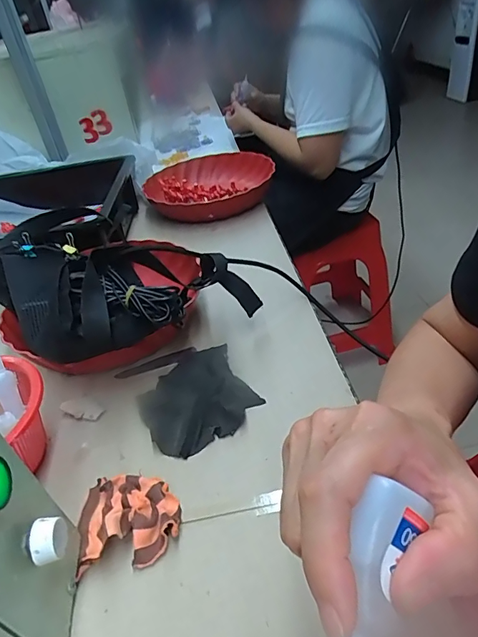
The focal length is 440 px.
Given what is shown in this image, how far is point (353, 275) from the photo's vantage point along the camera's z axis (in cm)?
161.0

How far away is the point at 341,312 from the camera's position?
1.683m

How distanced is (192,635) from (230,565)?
48 mm

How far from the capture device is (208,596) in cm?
30.2

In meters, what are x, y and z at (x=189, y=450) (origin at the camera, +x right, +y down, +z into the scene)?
(-0.044, 0.118, 0.392)

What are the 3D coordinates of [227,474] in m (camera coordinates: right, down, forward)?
(-0.010, 0.132, 0.372)

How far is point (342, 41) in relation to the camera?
2.829ft

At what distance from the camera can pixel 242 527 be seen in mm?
333

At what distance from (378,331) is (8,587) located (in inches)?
47.13

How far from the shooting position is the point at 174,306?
42.7 centimetres

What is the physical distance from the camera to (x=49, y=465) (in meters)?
0.409

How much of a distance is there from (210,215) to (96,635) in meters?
0.586

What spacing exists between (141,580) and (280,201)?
807 mm

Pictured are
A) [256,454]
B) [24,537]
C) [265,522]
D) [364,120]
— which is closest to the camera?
[24,537]

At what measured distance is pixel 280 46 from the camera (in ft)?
3.697

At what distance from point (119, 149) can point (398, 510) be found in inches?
32.79

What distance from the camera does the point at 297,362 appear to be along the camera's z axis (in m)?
0.469

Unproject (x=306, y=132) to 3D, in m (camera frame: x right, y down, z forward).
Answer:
(0.139, -0.382, 0.906)

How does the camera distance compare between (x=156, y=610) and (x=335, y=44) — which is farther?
(x=335, y=44)

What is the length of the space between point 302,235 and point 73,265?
0.727 metres

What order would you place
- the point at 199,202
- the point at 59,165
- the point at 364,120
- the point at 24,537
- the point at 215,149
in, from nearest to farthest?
1. the point at 24,537
2. the point at 199,202
3. the point at 59,165
4. the point at 364,120
5. the point at 215,149

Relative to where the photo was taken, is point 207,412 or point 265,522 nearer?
point 265,522

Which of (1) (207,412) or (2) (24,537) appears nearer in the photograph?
(2) (24,537)
